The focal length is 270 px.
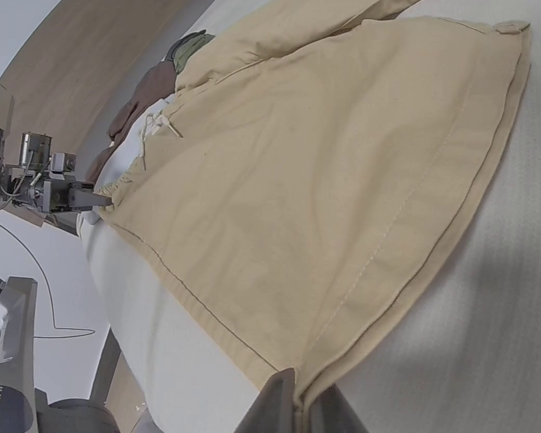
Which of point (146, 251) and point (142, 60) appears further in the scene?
point (142, 60)

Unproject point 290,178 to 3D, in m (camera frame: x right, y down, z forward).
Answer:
(0.012, -0.023, 0.166)

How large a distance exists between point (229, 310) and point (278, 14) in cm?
27.4

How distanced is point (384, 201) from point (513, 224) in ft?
0.18

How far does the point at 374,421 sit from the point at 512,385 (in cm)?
5.8

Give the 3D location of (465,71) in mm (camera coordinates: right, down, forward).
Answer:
(94, -74, 105)

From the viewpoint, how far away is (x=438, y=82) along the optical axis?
0.11 m

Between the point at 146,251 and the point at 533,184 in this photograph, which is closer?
the point at 533,184

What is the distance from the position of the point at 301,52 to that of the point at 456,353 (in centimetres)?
24.3

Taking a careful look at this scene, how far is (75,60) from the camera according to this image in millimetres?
798

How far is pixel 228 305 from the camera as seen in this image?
157 mm

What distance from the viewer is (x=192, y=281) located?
0.19m

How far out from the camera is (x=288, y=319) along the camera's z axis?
12.7cm

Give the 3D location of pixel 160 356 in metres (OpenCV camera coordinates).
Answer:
(-0.097, 0.118, 0.208)

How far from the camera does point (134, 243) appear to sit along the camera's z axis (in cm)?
28.7

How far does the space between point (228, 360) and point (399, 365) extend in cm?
10.6

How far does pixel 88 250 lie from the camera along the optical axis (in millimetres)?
562

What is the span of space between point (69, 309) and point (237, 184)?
1.16 meters

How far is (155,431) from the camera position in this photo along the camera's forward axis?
0.41 meters

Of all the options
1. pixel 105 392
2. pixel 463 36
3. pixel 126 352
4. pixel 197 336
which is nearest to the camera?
pixel 463 36

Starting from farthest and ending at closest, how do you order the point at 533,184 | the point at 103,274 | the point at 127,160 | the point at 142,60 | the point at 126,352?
1. the point at 142,60
2. the point at 127,160
3. the point at 103,274
4. the point at 126,352
5. the point at 533,184

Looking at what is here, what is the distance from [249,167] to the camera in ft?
0.66

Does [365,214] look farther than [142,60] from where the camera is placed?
No
